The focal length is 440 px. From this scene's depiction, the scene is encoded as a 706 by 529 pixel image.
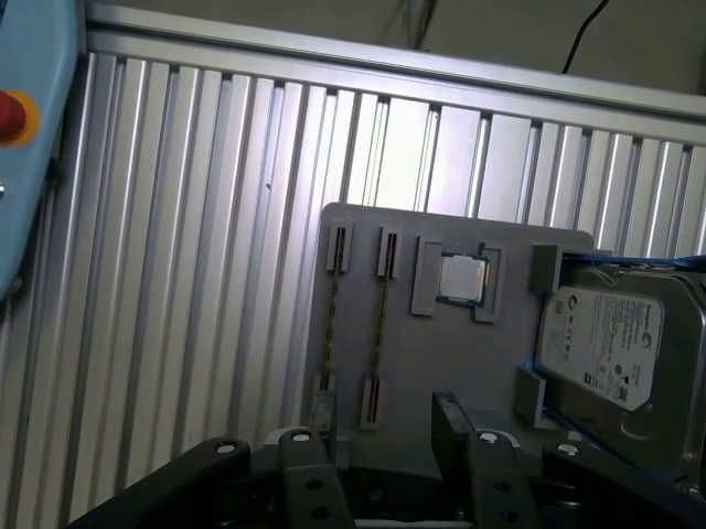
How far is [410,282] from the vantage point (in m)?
0.325

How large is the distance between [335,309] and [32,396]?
0.801 ft

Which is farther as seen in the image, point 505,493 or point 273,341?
point 273,341

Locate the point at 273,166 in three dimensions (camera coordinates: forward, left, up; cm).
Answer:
(32.9, 6.1, 7.7)

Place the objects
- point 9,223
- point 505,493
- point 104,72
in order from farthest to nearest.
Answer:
point 104,72
point 9,223
point 505,493

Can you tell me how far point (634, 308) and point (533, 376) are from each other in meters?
0.098

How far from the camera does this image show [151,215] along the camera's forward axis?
12.91 inches

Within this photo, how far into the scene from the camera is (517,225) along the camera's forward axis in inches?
12.82

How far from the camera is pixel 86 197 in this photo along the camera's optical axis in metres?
0.326

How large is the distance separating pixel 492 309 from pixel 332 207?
5.48 inches

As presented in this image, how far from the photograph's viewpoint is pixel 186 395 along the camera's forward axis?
33.3 cm

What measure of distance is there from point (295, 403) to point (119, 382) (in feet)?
0.445

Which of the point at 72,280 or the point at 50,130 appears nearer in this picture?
the point at 50,130

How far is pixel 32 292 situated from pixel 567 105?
1.422 ft

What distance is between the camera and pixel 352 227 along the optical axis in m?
0.317

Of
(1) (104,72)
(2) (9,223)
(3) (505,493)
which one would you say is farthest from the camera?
(1) (104,72)

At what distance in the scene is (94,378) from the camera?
0.332 metres

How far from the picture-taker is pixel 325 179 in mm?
330

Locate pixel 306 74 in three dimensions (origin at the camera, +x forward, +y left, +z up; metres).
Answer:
(0.327, 0.036, 0.147)

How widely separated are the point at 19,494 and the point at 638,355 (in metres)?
0.440

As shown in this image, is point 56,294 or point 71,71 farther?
point 56,294

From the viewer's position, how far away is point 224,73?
328mm

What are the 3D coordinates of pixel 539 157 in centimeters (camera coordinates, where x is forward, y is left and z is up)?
(33.1, -14.2, 8.6)
